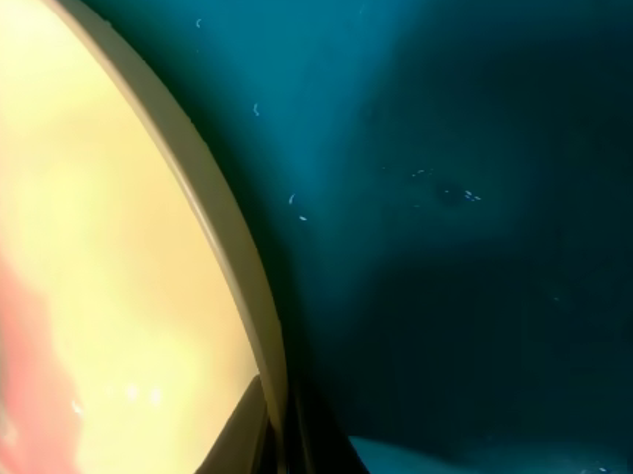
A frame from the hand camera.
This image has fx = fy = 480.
<question>Find the turquoise tray floor and give the pixel.</question>
<answer>column 522, row 187</answer>
